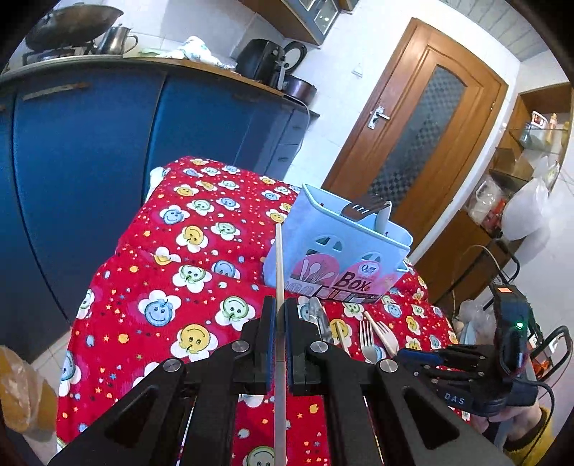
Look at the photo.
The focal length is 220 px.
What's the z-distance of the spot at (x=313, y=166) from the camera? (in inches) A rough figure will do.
The picture puts the spot at (x=313, y=166) at a depth of 61 inches.
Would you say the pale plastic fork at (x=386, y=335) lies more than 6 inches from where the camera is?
Yep
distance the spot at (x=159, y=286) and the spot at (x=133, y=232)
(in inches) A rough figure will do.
The spot at (x=159, y=286) and the spot at (x=133, y=232) sit about 4 inches from each other.
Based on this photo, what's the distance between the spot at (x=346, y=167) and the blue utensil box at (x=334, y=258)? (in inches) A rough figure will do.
The distance separating the spot at (x=346, y=167) and the blue utensil box at (x=334, y=258) is roughly 54 inches.
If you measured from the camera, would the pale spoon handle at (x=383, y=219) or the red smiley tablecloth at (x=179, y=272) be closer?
For the pale spoon handle at (x=383, y=219) versus the red smiley tablecloth at (x=179, y=272), closer to the camera is the red smiley tablecloth.
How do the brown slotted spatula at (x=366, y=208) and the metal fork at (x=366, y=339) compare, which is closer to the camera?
Of the brown slotted spatula at (x=366, y=208) and the metal fork at (x=366, y=339), the lower depth value goes to the brown slotted spatula.
